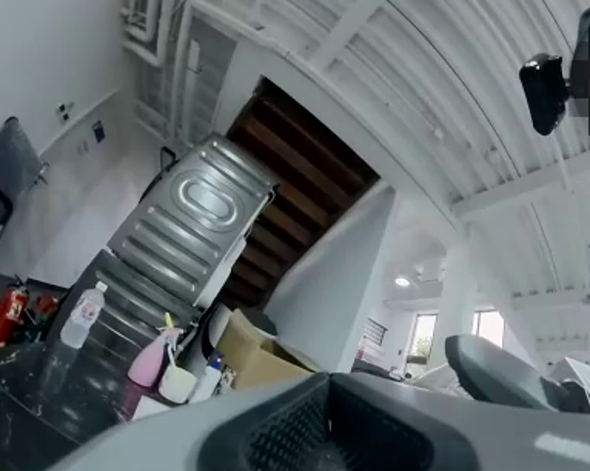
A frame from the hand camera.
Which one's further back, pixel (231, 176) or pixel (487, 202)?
It's pixel (487, 202).
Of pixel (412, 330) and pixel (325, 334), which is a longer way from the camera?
Pixel (412, 330), it's more distant.
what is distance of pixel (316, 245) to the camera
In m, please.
I'd estimate 2.43 metres.
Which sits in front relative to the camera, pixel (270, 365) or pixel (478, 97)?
Pixel (270, 365) is closer to the camera.
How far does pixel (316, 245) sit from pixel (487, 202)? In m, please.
About 1.68 metres.
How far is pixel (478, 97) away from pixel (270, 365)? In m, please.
Straight line: 2.00 metres.
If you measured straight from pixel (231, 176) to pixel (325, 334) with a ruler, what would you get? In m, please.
About 1.15 metres.
